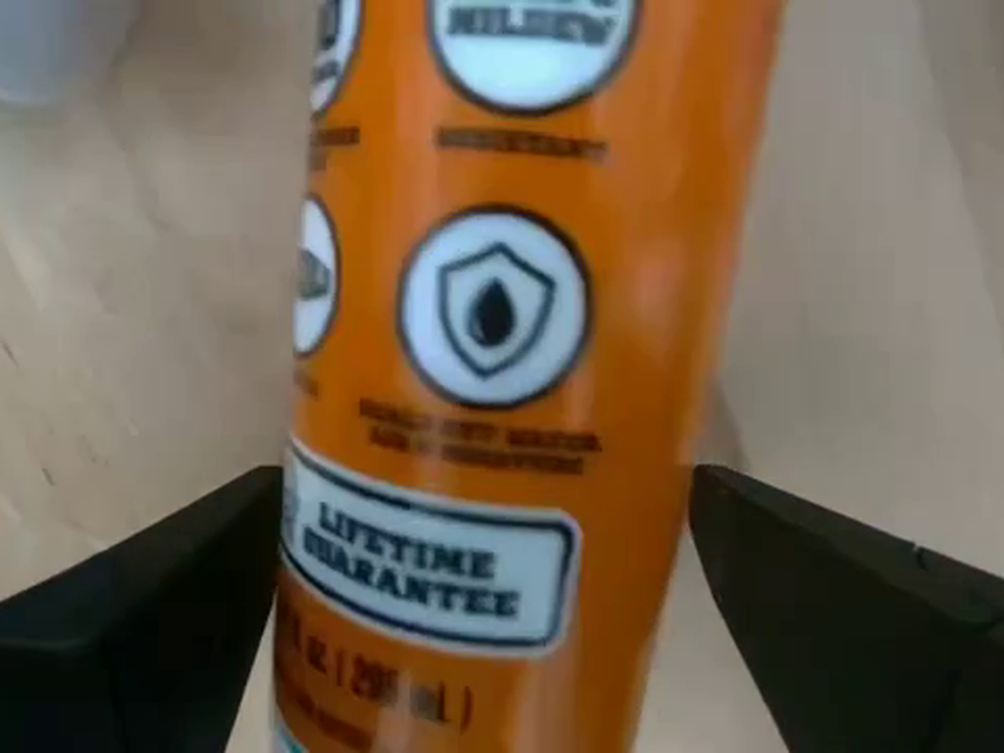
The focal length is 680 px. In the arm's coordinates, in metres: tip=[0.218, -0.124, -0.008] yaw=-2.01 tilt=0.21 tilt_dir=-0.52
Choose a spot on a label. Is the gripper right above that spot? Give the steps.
Label: at (448, 572)
Spot straight below the gripper: (494, 500)
Gap right in the picture: about -0.009 m
Gap up in the picture: about 0.008 m (as if seen from straight overhead; perspective puts the point's pixel below the landing spot)
Picture right, in the arm's axes = (cos(yaw), sin(yaw)) = (cos(-2.01), sin(-2.01)) = (-0.425, -0.905)
Picture up, in the arm's axes = (-sin(yaw), cos(yaw)) = (0.905, -0.425)
Move = gap right * picture right + gap up * picture up = -0.009 * (-0.425, -0.905) + 0.008 * (0.905, -0.425) = (0.011, 0.005) m
Target = tip + move = (0.218, -0.124) + (0.011, 0.005) = (0.229, -0.119) m
Length of the move = sqrt(0.011^2 + 0.005^2) = 0.012 m
Lined up (within 0.02 m)? 0.012 < 0.02, so yes
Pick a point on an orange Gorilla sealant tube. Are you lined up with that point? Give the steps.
Orange Gorilla sealant tube: at (536, 134)
Spot straight below the gripper: (494, 500)
Gap right in the picture: about -0.002 m
Gap up in the picture: about 0.048 m
Picture right, in the arm's axes = (cos(yaw), sin(yaw)) = (cos(-2.01), sin(-2.01)) = (-0.425, -0.905)
Picture up, in the arm's axes = (-sin(yaw), cos(yaw)) = (0.905, -0.425)
Move = gap right * picture right + gap up * picture up = -0.002 * (-0.425, -0.905) + 0.048 * (0.905, -0.425) = (0.044, -0.019) m
Target = tip + move = (0.218, -0.124) + (0.044, -0.019) = (0.262, -0.143) m
Length of the move = sqrt(0.044^2 + (-0.019)^2) = 0.048 m
Lined up (within 0.02 m)? 0.048 >= 0.02, so no
